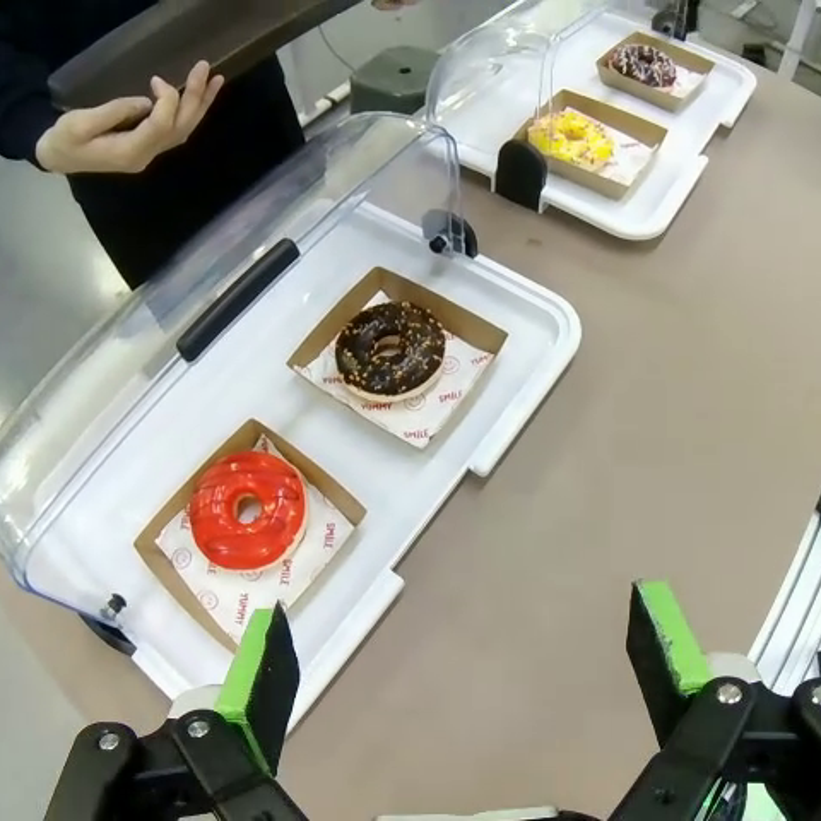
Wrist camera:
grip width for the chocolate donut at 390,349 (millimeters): 91
